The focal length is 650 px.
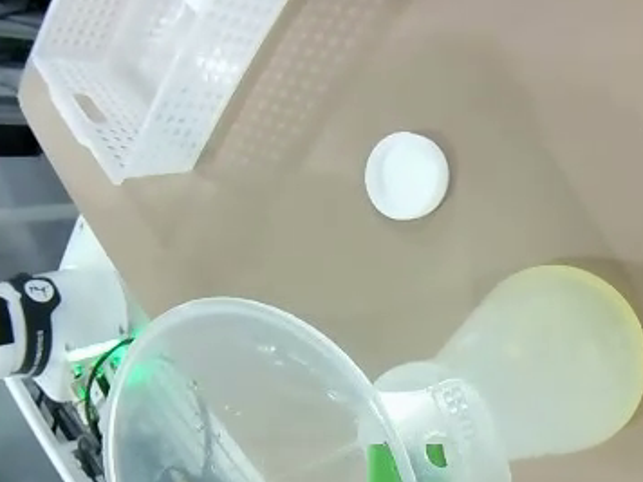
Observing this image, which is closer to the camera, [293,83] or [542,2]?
[542,2]

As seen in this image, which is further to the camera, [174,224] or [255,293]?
[174,224]

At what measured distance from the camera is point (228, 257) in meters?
0.512

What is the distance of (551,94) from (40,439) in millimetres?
875

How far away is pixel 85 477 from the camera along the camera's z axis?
87.0cm

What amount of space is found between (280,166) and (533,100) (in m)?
0.193

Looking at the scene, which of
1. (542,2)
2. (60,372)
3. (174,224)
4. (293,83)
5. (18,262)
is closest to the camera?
(542,2)

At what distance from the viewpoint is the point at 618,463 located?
32.5cm

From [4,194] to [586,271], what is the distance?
285.1 centimetres

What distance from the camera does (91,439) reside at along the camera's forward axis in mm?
863

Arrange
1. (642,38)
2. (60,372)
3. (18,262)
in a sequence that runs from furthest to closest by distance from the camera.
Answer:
(18,262) → (60,372) → (642,38)

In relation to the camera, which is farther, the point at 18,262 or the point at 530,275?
the point at 18,262

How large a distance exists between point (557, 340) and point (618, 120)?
0.415 ft

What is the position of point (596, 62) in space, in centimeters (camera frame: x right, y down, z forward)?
(14.9, -10.2, 33.1)

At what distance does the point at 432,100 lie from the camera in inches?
15.61

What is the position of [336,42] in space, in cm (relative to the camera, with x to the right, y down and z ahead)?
(0.9, -13.8, 44.1)

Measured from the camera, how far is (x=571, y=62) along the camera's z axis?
0.340 meters

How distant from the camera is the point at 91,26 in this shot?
23.28 inches

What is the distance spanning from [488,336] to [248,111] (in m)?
0.251

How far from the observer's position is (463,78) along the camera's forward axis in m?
0.383

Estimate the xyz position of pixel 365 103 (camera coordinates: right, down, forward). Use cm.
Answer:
(2.8, -9.1, 42.7)

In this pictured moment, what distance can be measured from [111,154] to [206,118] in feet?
0.267

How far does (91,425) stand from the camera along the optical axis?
2.583 feet
